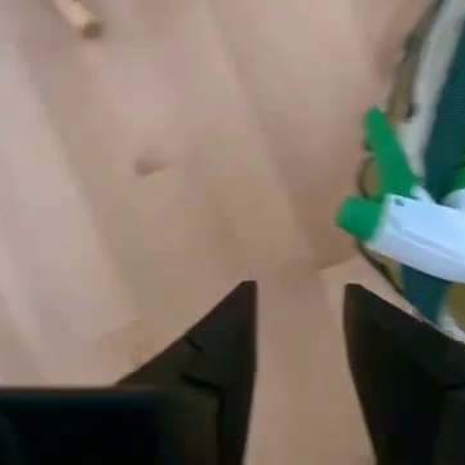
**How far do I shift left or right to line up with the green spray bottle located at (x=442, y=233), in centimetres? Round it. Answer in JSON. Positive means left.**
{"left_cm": -6}

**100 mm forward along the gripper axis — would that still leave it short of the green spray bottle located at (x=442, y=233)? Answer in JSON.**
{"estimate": false}

